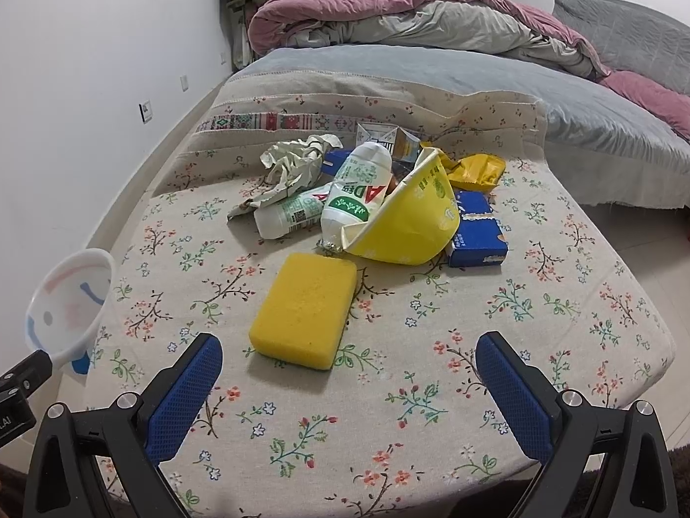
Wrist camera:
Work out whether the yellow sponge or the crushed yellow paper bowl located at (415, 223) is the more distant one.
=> crushed yellow paper bowl
